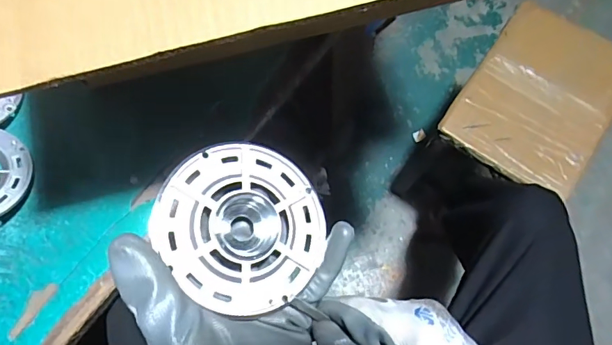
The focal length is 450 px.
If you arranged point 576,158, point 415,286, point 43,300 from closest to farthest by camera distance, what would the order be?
point 43,300 < point 576,158 < point 415,286

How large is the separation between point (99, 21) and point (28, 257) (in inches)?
11.00

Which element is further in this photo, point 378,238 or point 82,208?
point 378,238

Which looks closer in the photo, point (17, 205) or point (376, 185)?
point (17, 205)

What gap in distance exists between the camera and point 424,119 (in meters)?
1.258

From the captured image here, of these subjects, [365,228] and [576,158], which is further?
[365,228]

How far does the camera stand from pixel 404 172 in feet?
3.844

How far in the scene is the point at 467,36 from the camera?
4.435 ft

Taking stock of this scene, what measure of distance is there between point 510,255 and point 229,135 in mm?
351

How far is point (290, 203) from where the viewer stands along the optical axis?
308 mm

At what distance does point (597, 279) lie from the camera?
1.125 metres

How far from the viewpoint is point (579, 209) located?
1.151m

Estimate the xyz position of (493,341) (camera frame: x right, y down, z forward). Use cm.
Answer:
(20.9, 18.8, 50.8)

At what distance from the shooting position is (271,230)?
297mm

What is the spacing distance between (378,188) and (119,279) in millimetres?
988

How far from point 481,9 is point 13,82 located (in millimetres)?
1453

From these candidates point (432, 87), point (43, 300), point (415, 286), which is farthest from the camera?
point (432, 87)

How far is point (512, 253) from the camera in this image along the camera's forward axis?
20.94 inches

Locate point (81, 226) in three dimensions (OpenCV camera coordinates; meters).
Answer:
(-0.211, 0.051, 0.429)

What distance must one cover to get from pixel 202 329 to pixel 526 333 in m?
0.401

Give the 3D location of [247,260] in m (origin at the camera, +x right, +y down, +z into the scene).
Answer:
(-0.037, 0.055, 0.285)

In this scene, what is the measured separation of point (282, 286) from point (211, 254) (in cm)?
5.0

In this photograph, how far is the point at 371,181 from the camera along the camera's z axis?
47.12 inches
